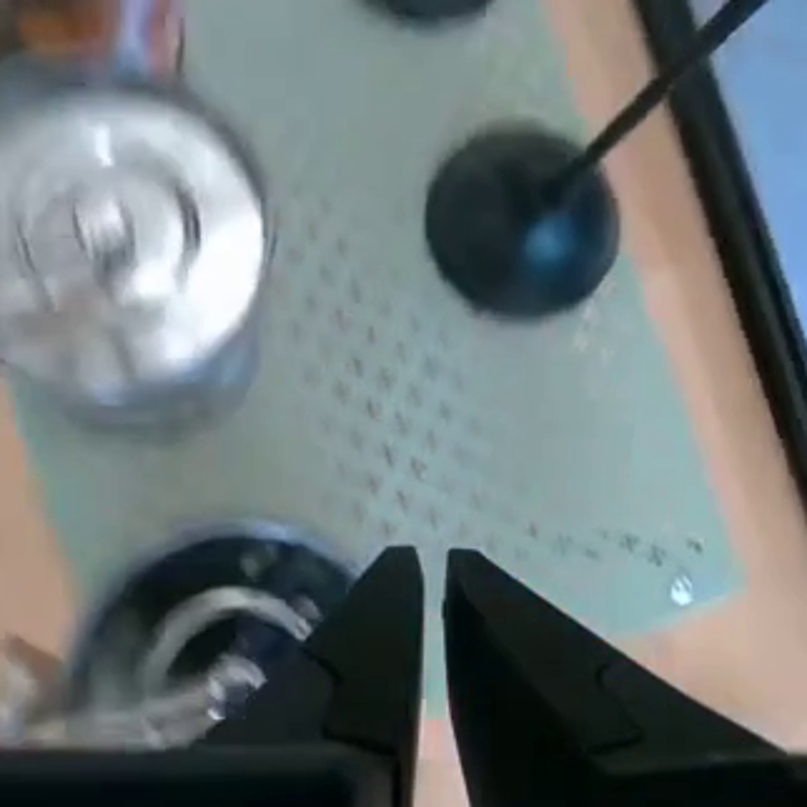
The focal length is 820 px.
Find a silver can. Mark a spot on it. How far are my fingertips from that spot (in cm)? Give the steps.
Where the fingertips would meet: at (441, 582), depth ≈ 10.9 cm
Silver can: at (91, 271), depth ≈ 18.0 cm
Forward = object depth − fingertip depth = 18.0 − 10.9 = 7.1 cm
Right of the fingertips ≈ -7.1 cm
Down from the fingertips ≈ -5.7 cm
Distance = √(forward² + right² + down²) = √(7.1² + (-7.1)² + (-5.7)²) = 11.5 cm
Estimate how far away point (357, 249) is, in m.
0.278
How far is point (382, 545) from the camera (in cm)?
27.3
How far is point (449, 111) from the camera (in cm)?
28.5
